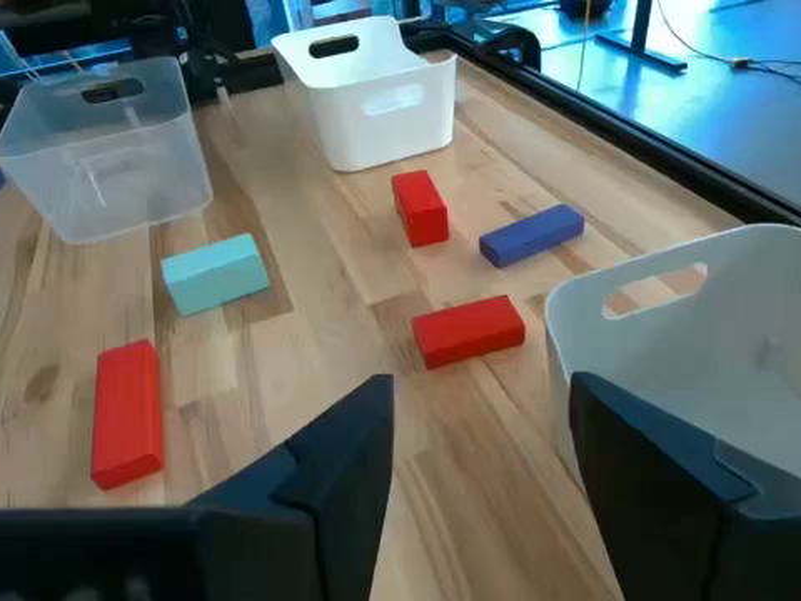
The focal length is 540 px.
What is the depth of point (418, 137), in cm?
49.7
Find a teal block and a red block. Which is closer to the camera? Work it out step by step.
Teal block: at (214, 274), depth: about 35.0 cm
Red block: at (478, 328), depth: about 31.0 cm
Compare the depths: 31.0 < 35.0
Closer: red block
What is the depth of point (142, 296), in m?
0.377
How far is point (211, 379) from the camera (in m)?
0.314
